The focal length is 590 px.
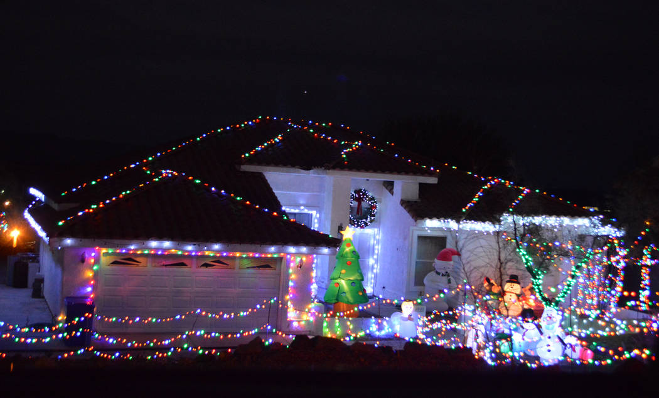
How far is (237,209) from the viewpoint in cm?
1307

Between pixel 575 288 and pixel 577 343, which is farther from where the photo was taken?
pixel 575 288

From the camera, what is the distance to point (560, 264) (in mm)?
16359

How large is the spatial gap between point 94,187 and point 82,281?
447 cm

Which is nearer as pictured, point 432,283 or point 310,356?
point 310,356

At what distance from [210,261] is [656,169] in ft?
37.3

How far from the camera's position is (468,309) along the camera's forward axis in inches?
552

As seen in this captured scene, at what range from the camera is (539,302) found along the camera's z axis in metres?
15.5

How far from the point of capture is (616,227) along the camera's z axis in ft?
54.3

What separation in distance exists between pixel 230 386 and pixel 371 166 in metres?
14.4

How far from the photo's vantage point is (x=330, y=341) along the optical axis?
10.0 meters

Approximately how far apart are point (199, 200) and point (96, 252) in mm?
2444

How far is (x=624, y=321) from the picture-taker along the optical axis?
1396 centimetres

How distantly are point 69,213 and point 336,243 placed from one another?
596cm

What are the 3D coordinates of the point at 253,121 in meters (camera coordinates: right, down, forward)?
(-2.63, -2.69, 20.47)

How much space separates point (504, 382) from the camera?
253 cm

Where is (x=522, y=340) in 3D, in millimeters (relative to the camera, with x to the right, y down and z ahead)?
(3571, 2613, 10875)

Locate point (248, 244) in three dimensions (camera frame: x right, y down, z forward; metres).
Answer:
(-1.65, 0.93, 11.93)

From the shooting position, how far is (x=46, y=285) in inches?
603

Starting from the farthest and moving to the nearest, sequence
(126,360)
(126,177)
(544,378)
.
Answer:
(126,177)
(126,360)
(544,378)

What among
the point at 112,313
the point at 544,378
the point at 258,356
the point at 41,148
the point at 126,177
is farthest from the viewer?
the point at 41,148

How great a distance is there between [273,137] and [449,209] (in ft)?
19.7

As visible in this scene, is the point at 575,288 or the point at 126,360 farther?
the point at 575,288
